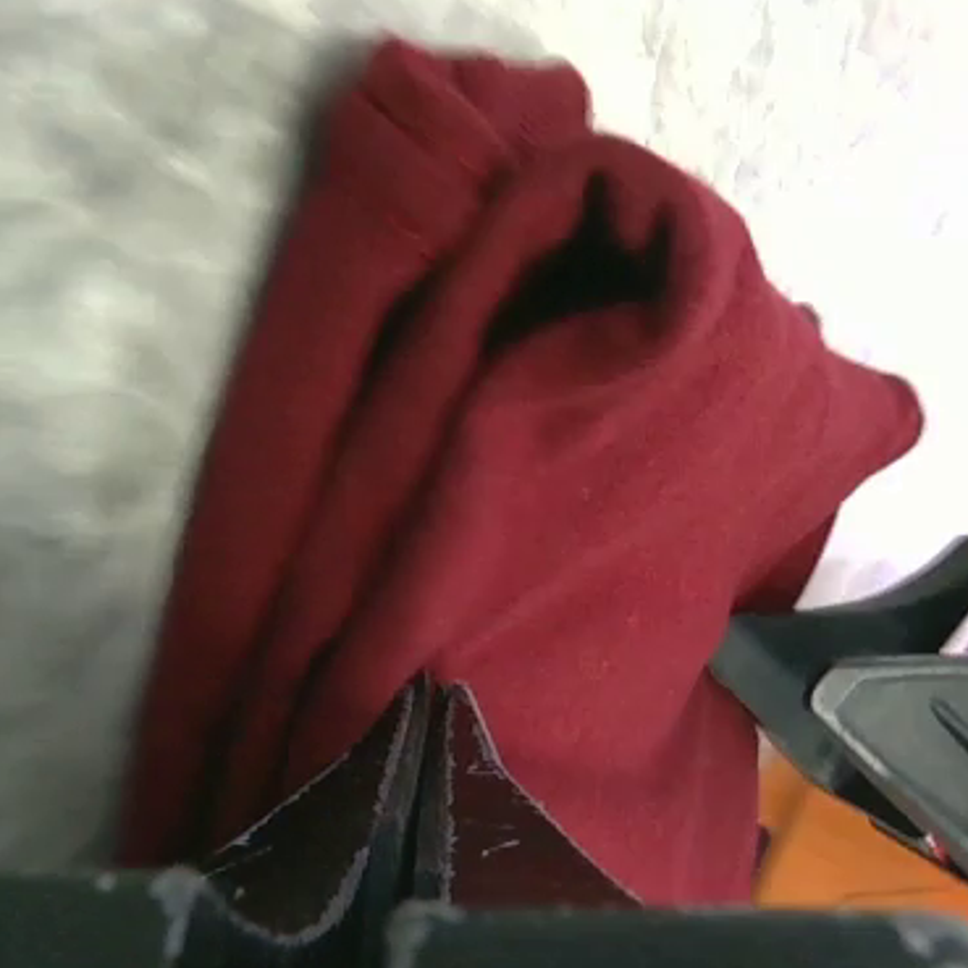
Distance from the fingertips to the maroon cloth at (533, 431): 5 centimeters.
